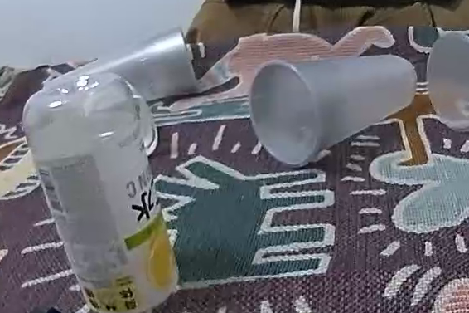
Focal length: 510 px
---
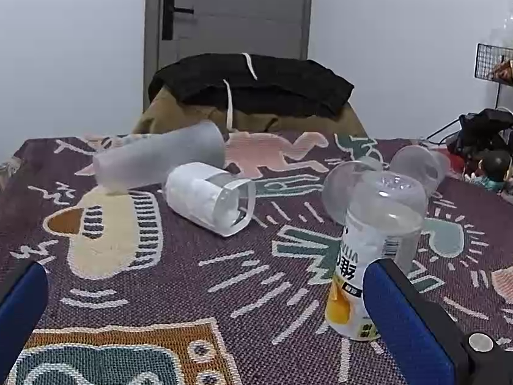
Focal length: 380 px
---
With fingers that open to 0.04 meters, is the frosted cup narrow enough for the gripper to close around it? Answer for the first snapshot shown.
no
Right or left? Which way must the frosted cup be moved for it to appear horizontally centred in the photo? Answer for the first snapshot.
left
